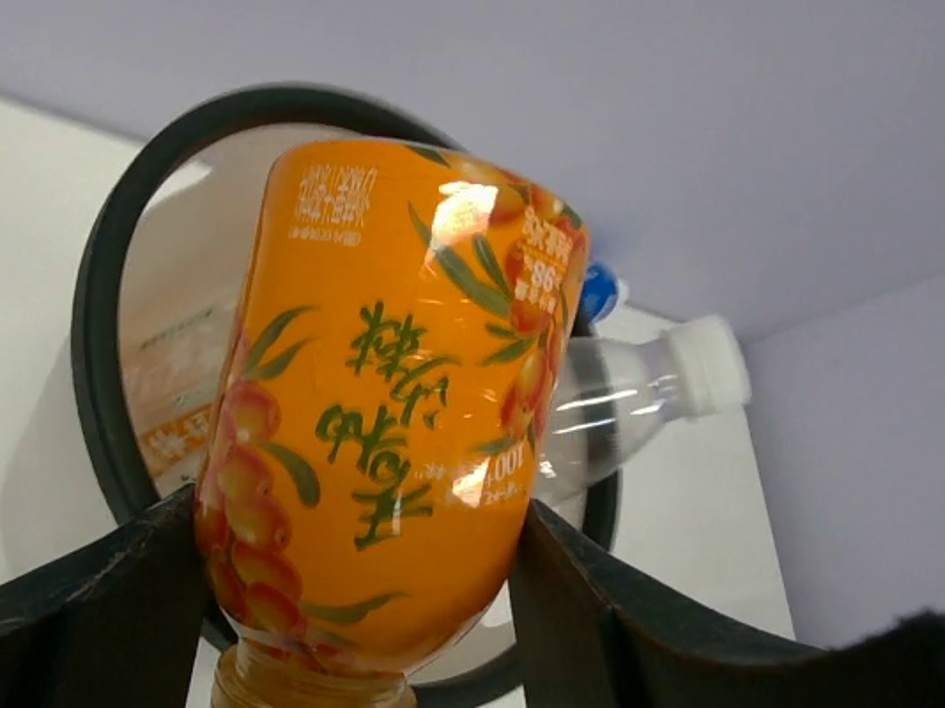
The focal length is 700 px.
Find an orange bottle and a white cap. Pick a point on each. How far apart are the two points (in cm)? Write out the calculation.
Orange bottle: pixel (411, 296), depth ≈ 10.4 cm
White cap: pixel (705, 346), depth ≈ 23.3 cm
Difference across the image ≈ 10.3 cm
Depth difference = 23.3 − 10.4 = 12.9 cm
Distance = √(difference across the image² + depth difference²) = √(10.3² + 12.9²) = 16.5 cm
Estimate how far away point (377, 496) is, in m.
0.10
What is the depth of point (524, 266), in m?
0.11
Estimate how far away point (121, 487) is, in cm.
15.1
